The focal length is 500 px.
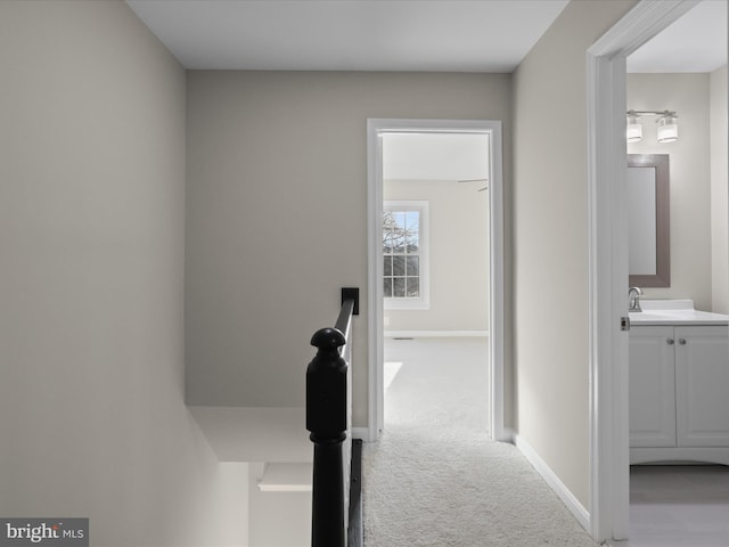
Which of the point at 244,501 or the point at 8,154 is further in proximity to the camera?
the point at 244,501

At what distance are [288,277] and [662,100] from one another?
2765 millimetres

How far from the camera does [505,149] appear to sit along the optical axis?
3.36 metres

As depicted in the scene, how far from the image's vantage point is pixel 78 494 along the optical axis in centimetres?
209

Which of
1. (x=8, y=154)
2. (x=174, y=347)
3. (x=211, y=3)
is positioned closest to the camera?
(x=8, y=154)

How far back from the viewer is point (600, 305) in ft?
6.91

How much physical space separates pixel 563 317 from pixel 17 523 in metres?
2.40

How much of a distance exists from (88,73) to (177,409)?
2.04m

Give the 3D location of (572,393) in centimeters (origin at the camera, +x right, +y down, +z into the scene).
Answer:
(99, 57, 240)

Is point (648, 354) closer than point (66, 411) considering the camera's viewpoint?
No

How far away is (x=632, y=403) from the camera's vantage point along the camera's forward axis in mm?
2801

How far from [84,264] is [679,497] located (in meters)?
3.06

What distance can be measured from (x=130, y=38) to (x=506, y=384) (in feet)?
9.83

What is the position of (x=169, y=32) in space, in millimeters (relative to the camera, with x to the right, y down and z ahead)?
(-1078, -1329, 2783)

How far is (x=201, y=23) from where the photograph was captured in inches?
105

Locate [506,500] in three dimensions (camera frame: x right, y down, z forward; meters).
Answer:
(0.70, 1.12, 2.50)

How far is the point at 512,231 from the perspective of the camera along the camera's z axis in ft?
11.0

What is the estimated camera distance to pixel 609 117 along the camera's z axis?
2.10 m

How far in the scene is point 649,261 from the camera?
3.39 m

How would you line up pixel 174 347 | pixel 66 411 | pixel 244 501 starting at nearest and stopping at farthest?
pixel 66 411
pixel 174 347
pixel 244 501

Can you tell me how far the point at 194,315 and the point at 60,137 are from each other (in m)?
1.64

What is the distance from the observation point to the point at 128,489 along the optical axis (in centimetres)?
255

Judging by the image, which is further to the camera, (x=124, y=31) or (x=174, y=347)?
(x=174, y=347)
